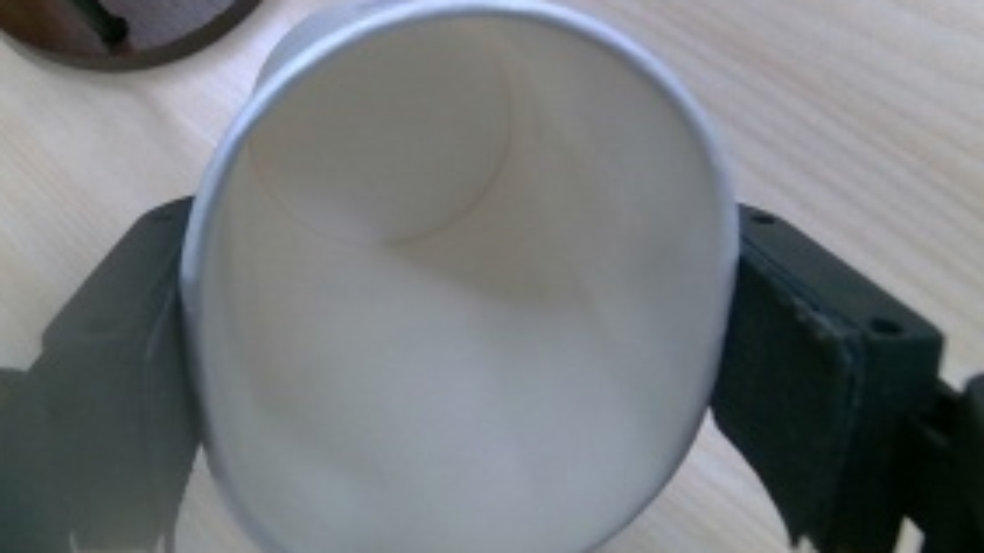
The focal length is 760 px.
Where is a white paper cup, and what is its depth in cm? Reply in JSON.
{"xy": [460, 271], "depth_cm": 14.5}
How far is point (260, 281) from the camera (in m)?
0.12
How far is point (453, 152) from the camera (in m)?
0.16
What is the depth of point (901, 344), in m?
0.07
